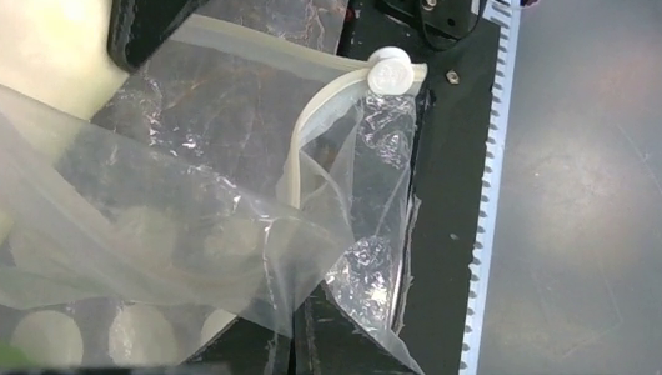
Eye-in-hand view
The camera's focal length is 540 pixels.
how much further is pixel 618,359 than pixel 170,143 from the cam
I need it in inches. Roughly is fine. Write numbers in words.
Three inches
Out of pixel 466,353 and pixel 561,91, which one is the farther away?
Pixel 561,91
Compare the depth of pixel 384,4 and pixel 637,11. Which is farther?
Pixel 637,11
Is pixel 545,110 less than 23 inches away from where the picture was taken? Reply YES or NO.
YES
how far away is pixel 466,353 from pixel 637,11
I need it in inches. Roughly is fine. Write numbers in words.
Fourteen inches
